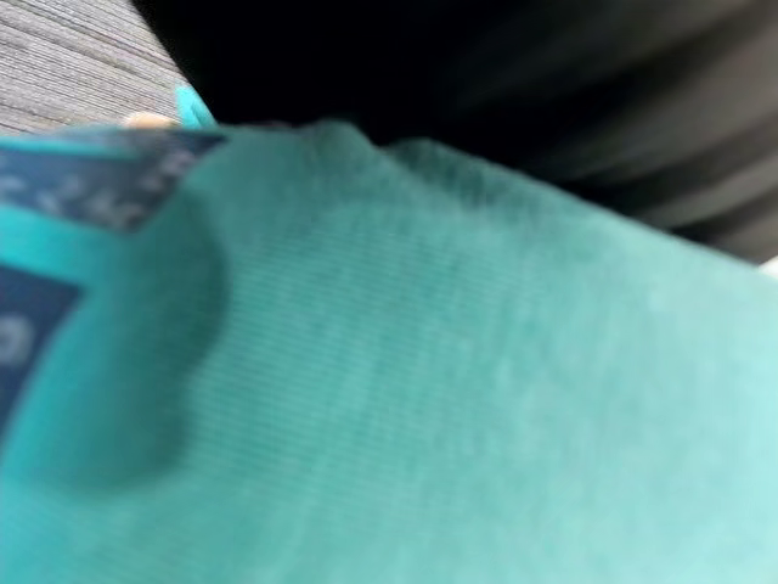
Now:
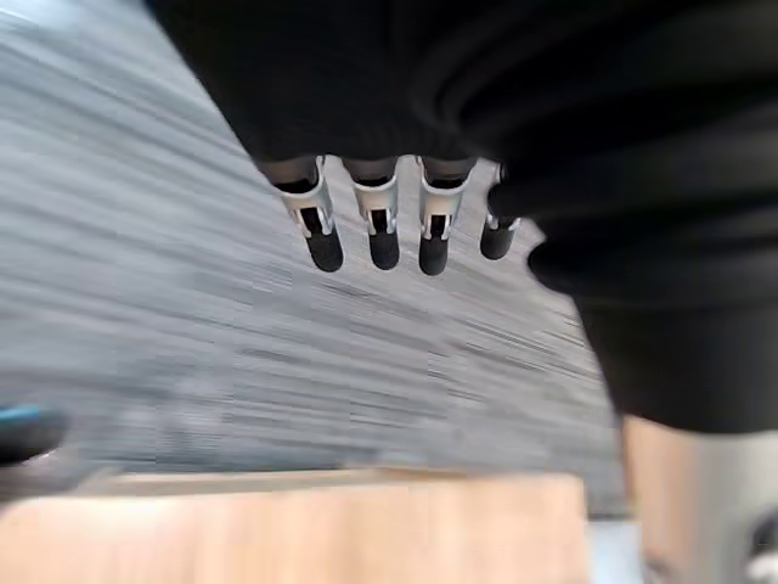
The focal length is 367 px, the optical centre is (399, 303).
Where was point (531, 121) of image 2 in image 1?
on the gripper
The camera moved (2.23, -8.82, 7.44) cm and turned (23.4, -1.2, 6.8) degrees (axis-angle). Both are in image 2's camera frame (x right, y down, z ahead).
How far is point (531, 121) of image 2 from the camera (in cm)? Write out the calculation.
In image 1: it moves with the camera, so can't triangulate
Depth by eye: about 5.8 cm
